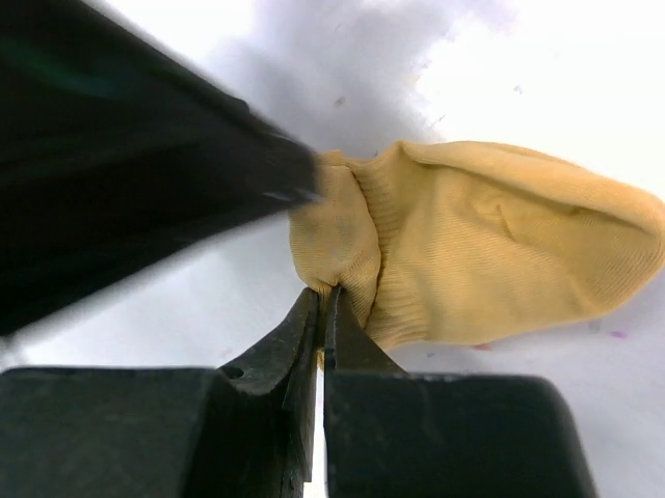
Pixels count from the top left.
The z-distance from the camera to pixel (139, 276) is 7.9 centimetres.
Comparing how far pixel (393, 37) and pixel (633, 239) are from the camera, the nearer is pixel (633, 239).
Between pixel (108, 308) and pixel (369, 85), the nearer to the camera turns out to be pixel (369, 85).
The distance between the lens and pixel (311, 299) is 12.9 centimetres.
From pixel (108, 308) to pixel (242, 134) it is 20.0 centimetres.
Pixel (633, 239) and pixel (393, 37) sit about 10.1 centimetres from each other.
